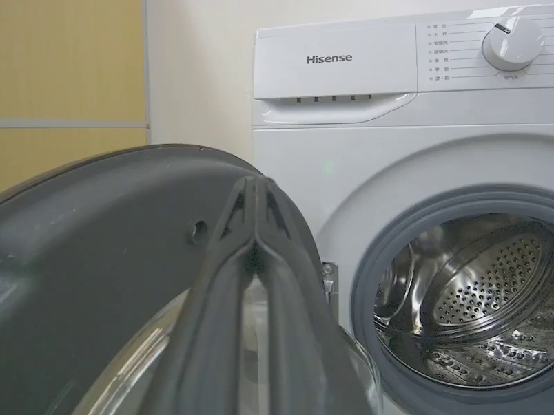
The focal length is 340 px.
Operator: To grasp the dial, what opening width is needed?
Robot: 65 millimeters.
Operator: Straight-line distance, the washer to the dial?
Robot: 115 millimeters.
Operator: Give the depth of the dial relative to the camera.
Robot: 363 millimeters.
